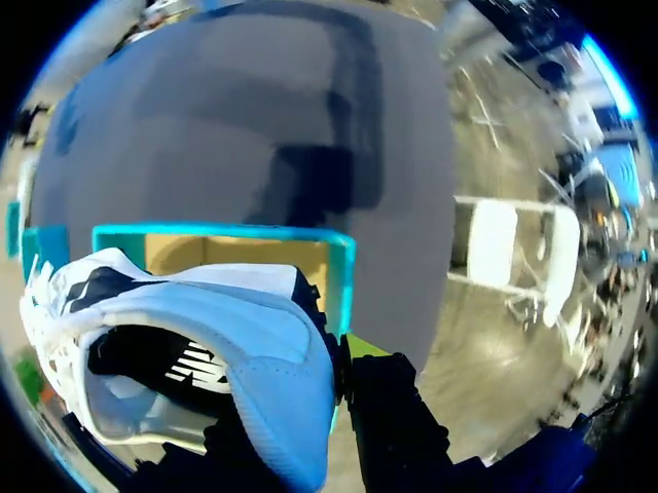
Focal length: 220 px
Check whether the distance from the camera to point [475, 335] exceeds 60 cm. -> Yes.
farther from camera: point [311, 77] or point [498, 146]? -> Point [498, 146].
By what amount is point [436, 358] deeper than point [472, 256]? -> 53.3 cm.
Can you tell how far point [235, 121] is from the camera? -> 30.8 cm.
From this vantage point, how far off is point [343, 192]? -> 34.5 cm.
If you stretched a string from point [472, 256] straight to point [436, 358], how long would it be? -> 96.6 cm.
